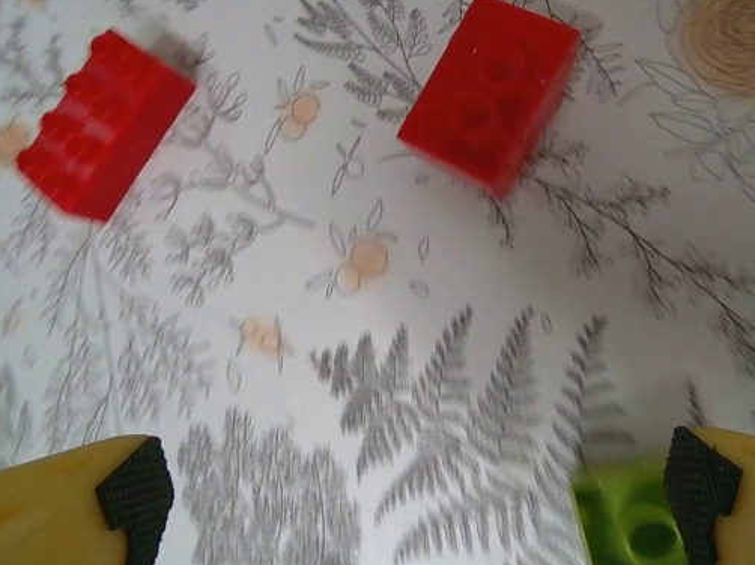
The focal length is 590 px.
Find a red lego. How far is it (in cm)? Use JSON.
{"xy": [488, 101], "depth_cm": 16.0}
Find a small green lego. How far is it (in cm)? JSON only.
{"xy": [635, 544], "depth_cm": 13.4}
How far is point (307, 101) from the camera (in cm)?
20.3
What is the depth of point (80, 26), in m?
0.240
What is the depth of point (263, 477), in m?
0.186
